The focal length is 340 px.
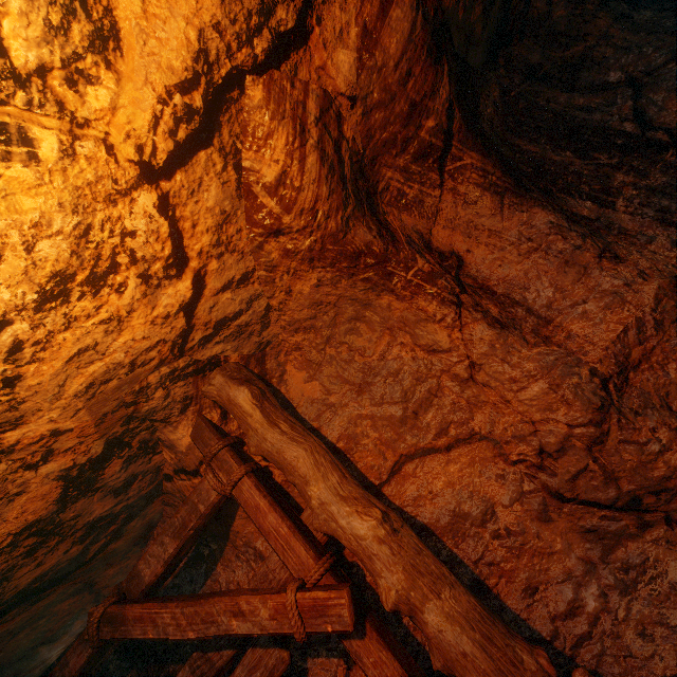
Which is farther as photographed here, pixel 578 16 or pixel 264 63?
pixel 578 16

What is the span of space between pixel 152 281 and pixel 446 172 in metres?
2.27

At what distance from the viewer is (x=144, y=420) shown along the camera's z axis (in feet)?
8.38

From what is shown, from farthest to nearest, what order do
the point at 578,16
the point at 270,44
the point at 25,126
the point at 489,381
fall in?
the point at 578,16
the point at 489,381
the point at 270,44
the point at 25,126

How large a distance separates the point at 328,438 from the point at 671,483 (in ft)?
7.50

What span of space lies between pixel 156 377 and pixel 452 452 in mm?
2227

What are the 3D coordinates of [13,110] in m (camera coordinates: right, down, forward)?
(-1.20, -0.84, 1.25)

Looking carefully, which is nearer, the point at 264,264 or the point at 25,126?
the point at 25,126

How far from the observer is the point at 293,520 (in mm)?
2256

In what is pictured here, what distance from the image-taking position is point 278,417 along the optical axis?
2502mm

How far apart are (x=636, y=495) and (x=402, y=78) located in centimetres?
314

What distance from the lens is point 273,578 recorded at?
230 cm

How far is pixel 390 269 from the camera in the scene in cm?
257

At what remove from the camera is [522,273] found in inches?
106

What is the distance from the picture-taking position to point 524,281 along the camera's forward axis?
2.69 metres

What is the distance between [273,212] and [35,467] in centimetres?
217

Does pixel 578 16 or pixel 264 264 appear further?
pixel 578 16

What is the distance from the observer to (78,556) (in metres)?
2.69

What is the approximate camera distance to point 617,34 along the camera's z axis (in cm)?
304

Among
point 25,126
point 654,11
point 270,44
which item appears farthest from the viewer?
point 654,11

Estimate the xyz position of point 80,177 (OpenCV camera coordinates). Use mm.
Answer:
(-1131, -708, 1486)

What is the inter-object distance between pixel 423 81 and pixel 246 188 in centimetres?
140

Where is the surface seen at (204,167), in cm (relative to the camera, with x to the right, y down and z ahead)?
(-74, -95, 188)
